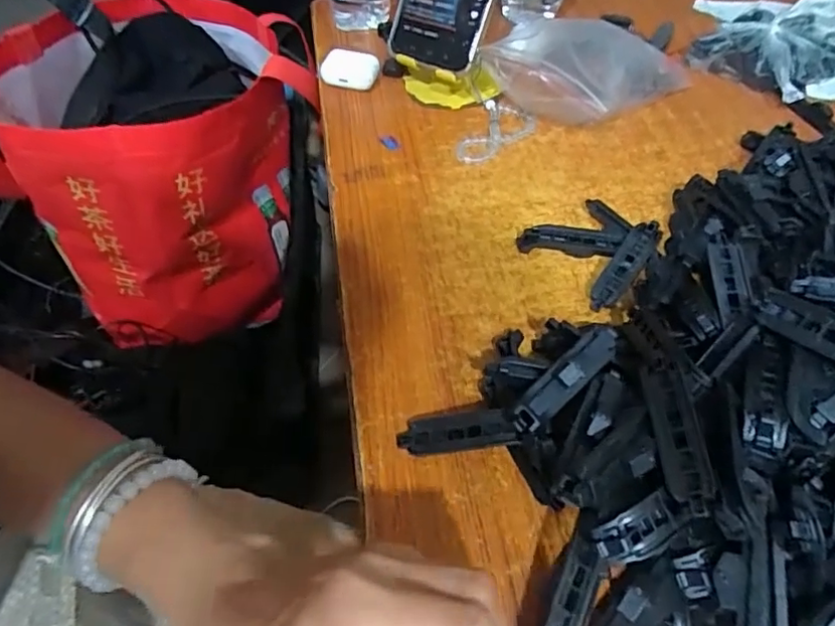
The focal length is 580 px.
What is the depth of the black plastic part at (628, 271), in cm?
37.6
